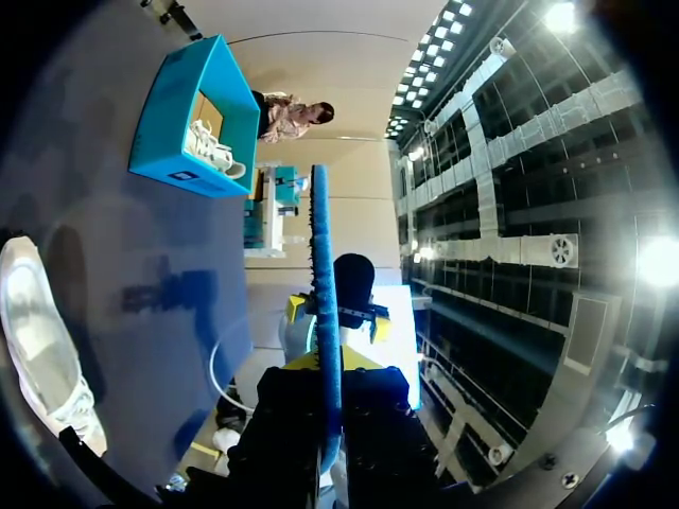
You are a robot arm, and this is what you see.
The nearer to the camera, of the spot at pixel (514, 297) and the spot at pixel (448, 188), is the spot at pixel (514, 297).
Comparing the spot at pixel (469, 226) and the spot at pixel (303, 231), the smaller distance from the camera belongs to the spot at pixel (303, 231).
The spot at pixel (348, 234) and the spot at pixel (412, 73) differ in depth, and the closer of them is the spot at pixel (348, 234).
